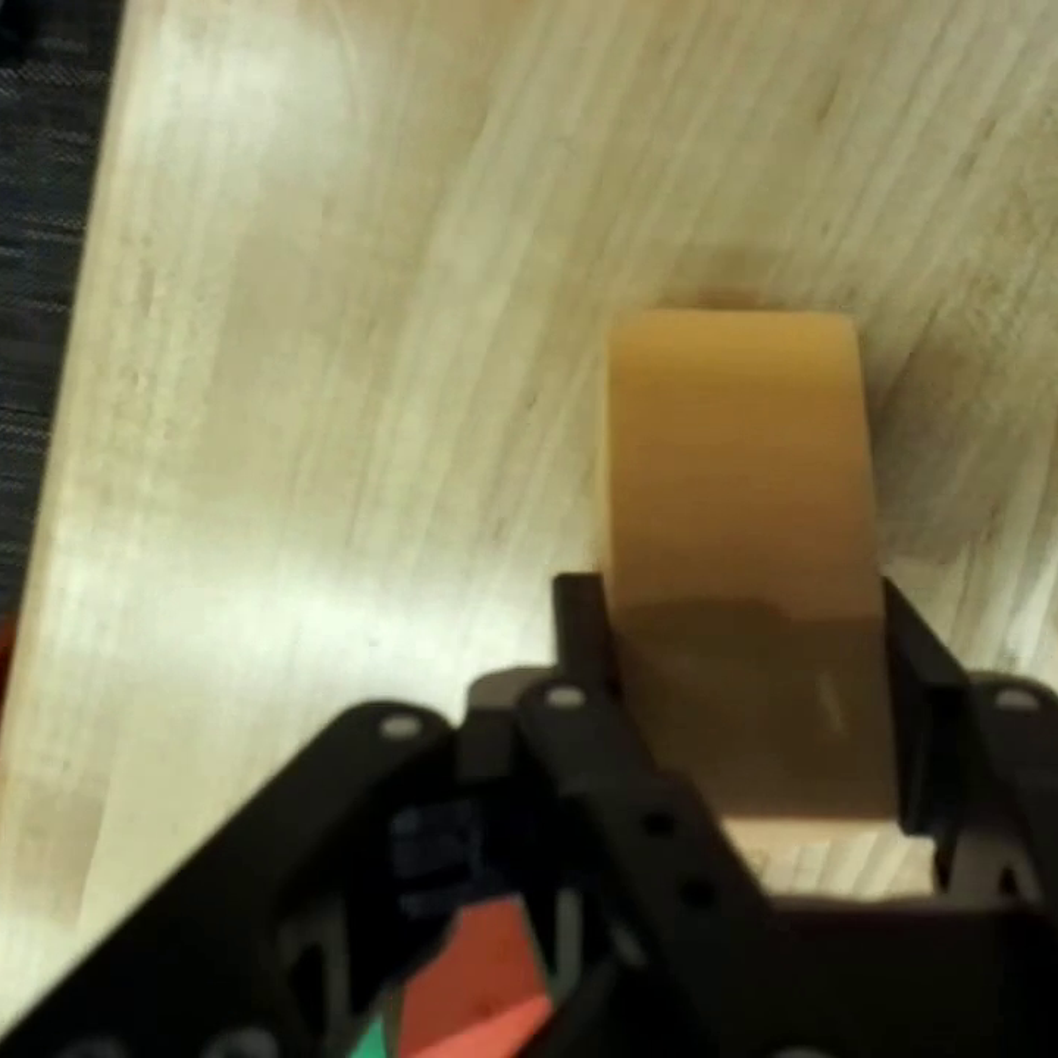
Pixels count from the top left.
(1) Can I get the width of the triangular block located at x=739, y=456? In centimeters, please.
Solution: ~3.8 cm
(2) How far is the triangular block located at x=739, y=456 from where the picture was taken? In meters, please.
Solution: ~0.153 m
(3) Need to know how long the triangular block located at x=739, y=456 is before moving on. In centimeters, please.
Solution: ~7.6 cm
